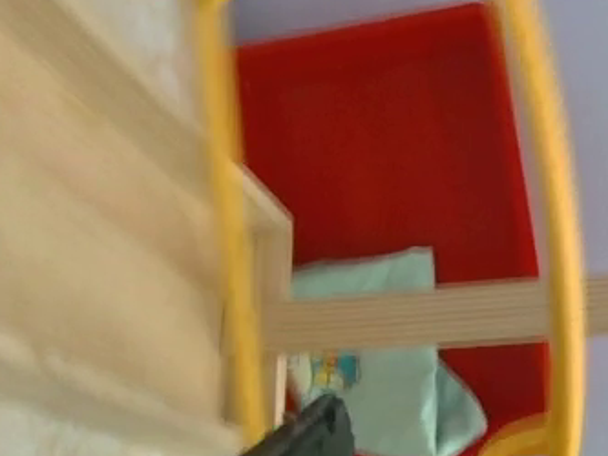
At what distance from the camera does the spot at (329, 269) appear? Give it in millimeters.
Roughly 819 millimeters.
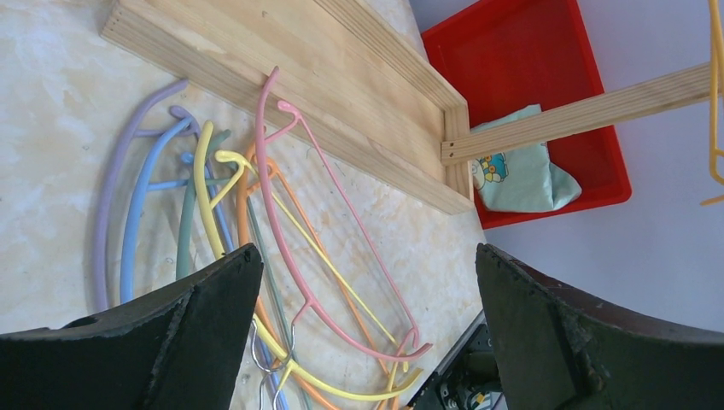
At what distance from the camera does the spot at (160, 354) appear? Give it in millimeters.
Roughly 77 millimeters.
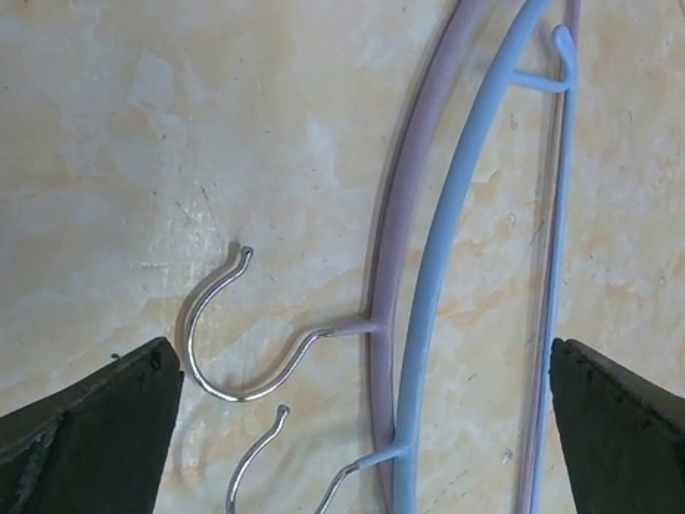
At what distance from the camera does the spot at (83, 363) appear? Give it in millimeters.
Roughly 199 millimeters.
